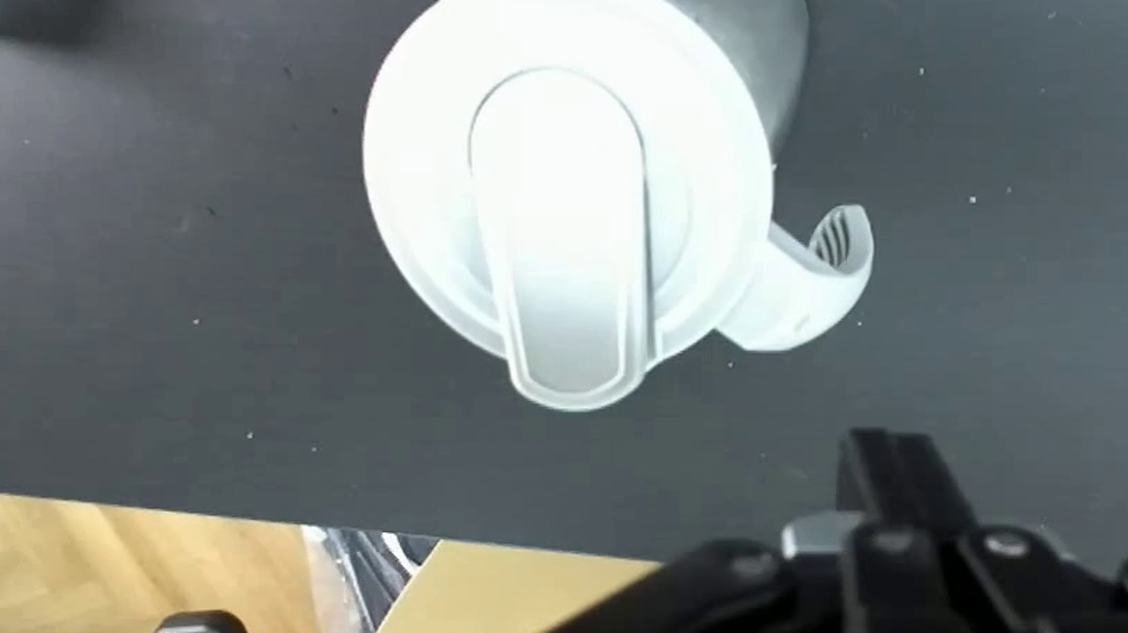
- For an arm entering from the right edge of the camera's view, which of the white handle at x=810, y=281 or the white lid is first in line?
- the white handle
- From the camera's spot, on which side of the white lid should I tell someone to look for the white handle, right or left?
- right
